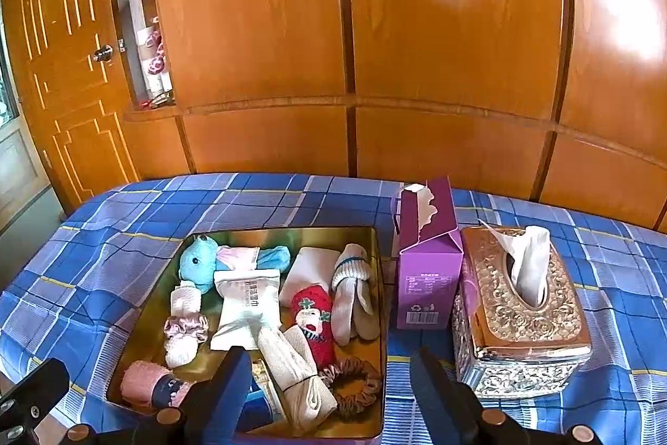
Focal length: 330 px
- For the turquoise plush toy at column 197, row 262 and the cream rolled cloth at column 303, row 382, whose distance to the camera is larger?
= turquoise plush toy
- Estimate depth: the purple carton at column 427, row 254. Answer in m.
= 0.278
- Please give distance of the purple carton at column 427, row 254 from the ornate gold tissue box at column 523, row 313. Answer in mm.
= 100
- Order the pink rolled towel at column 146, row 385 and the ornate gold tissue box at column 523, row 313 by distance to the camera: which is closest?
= ornate gold tissue box
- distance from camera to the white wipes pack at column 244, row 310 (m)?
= 0.349
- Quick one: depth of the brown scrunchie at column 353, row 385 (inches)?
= 12.2
